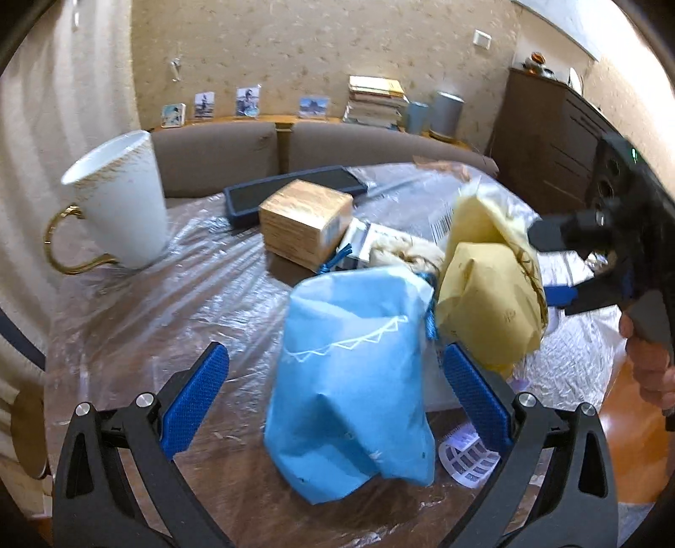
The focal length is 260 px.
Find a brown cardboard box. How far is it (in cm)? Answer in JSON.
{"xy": [306, 219], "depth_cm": 18.7}
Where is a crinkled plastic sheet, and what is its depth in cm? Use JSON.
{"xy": [125, 330], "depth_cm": 15.6}
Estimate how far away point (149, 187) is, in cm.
16.7
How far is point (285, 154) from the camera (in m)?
1.110
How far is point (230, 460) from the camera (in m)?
0.114
